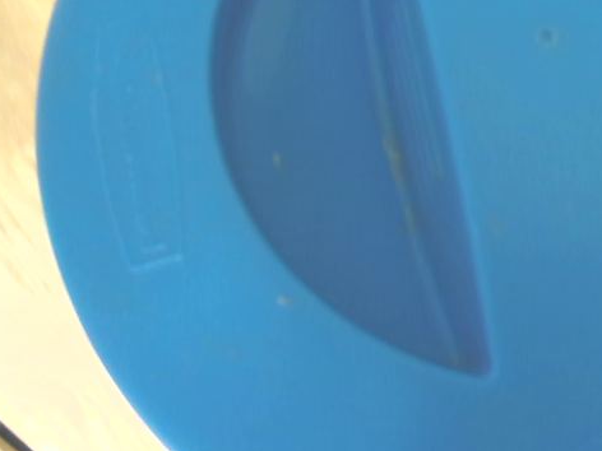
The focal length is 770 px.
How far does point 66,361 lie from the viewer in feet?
1.290

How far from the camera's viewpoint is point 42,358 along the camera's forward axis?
1.280 feet

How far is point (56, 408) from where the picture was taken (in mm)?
410

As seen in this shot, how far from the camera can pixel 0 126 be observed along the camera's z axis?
0.318m

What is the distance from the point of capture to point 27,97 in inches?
12.26

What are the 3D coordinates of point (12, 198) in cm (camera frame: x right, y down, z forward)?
(-12.4, -1.2, 33.7)

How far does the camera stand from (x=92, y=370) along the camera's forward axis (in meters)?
0.399

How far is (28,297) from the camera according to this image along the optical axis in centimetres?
36.8

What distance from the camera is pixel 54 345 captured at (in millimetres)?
387

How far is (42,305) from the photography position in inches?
14.62
